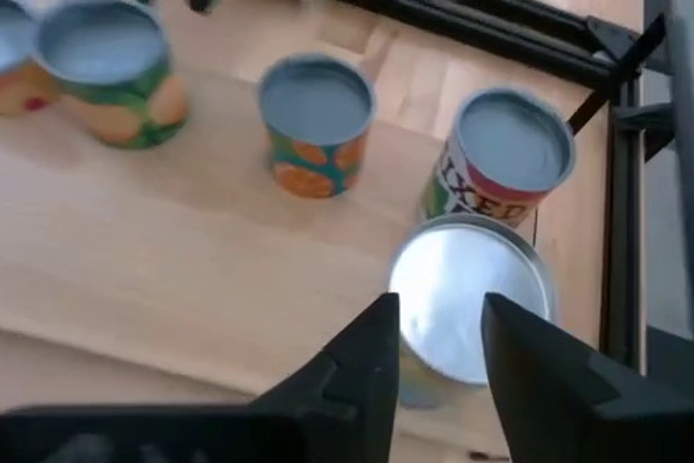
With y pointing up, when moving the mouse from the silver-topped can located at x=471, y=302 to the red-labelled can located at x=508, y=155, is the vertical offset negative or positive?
positive
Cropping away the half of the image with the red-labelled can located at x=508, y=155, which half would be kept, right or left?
left
